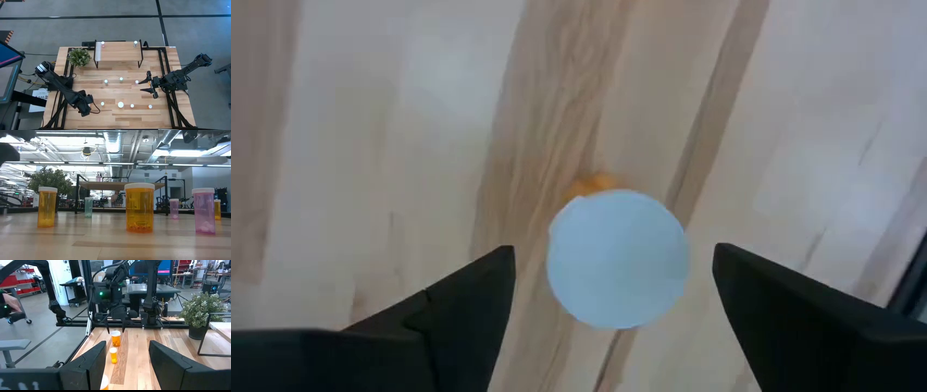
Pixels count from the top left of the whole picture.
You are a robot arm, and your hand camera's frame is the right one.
- From where this photo was taken, how far away is the white cap at pixel (619, 259), in centimeters? Leave out the unit.
= 11.4
